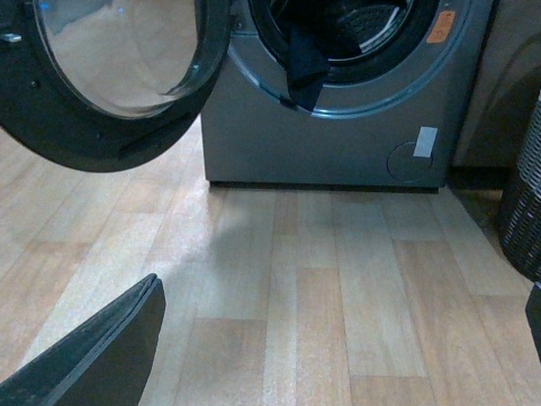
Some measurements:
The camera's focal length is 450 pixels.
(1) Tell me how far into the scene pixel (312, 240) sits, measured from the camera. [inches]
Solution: 39.1
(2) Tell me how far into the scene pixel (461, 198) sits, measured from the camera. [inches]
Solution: 45.2
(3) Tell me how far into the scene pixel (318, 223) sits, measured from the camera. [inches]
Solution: 41.1
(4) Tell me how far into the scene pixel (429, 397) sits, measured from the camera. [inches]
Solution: 26.4
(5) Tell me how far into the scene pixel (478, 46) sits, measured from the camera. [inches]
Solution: 36.2
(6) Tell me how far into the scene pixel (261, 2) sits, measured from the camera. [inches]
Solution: 35.6
